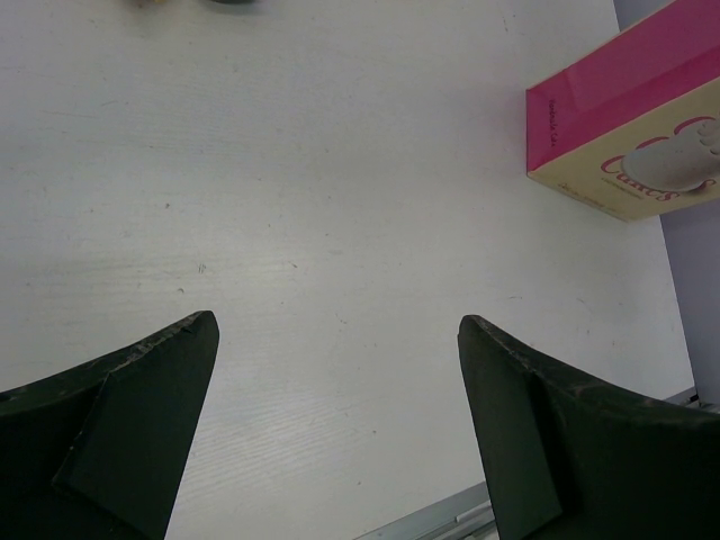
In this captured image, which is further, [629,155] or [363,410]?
[629,155]

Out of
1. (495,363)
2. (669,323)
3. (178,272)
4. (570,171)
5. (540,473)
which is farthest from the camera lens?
(669,323)

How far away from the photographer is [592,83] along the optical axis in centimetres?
42.0

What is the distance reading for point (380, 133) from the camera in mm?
381

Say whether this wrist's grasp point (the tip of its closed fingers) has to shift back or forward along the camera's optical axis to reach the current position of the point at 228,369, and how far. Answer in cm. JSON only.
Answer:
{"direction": "forward", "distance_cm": 13.6}

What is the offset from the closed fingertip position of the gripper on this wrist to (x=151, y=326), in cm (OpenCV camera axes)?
(-11.6, 1.5, 11.7)

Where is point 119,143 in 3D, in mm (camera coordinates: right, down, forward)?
(-144, -81, 273)

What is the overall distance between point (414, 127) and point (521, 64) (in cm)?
20.2

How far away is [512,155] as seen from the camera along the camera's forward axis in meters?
0.47

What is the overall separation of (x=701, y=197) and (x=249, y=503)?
1.809ft

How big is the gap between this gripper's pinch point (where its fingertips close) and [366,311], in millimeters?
197

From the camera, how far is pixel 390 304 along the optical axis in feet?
1.18

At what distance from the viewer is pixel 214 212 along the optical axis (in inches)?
11.67

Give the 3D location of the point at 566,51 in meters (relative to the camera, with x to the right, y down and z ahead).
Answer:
(0.276, -0.286, 0.561)

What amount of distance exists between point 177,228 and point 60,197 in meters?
0.07

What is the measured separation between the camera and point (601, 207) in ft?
1.75

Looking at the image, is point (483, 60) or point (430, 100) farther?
point (483, 60)

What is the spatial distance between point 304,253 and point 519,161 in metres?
0.28

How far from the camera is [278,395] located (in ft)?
0.98

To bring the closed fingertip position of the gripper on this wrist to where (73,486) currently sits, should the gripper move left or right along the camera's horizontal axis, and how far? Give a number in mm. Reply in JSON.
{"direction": "left", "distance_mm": 43}

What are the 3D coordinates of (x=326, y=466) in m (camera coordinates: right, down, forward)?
(-0.017, 0.135, 0.310)

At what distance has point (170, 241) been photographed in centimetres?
27.9

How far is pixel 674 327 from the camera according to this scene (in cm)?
59.5

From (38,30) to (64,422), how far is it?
0.938 feet

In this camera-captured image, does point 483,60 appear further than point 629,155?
Yes

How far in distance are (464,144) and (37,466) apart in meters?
0.43

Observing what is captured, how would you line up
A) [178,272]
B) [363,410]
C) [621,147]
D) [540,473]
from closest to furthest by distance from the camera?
[540,473] → [178,272] → [363,410] → [621,147]
